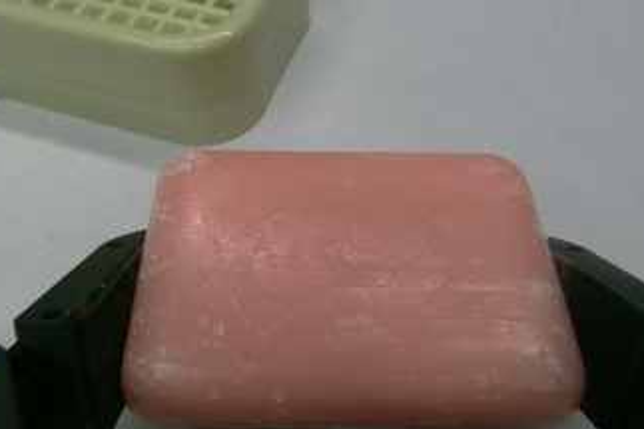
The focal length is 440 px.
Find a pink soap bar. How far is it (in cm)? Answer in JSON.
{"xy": [349, 302], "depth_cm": 6.7}
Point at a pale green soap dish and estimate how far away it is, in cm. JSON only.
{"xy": [158, 66], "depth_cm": 11.3}
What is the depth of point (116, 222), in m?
0.121
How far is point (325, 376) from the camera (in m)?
0.062
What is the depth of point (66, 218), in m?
0.121
